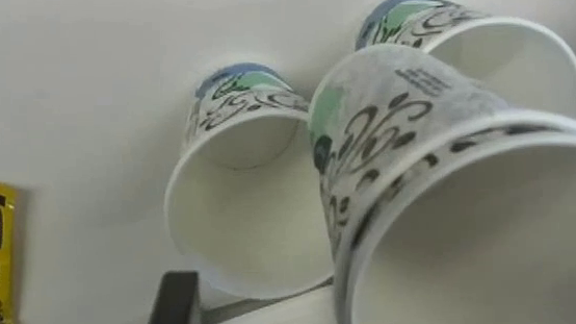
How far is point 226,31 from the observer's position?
392mm

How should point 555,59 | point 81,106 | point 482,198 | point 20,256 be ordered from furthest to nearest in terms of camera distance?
point 20,256 → point 81,106 → point 555,59 → point 482,198

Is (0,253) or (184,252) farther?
(0,253)

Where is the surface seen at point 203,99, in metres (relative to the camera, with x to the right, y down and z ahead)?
(-0.040, -0.029, 0.358)

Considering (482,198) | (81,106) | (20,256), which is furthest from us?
(20,256)

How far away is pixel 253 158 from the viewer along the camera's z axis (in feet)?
1.379

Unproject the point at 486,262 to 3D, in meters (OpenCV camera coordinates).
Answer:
(0.058, 0.029, 0.223)

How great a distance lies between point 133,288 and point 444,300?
266mm

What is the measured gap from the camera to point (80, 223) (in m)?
0.424

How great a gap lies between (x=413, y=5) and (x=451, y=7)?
27 mm

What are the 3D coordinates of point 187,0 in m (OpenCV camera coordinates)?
(-0.050, -0.080, 0.382)

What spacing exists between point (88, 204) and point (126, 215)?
0.070 feet

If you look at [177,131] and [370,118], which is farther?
[177,131]

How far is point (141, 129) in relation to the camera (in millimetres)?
407

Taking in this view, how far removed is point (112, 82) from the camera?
0.393 m

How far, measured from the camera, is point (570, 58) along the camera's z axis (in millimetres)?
301

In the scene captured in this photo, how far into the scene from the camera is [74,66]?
38.6cm

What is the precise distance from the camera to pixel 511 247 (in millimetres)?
221

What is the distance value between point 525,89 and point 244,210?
15.4 cm

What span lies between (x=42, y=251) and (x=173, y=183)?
0.527ft

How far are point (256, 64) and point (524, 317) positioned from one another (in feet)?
0.713

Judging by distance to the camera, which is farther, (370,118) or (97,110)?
(97,110)

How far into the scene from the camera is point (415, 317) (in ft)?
0.713
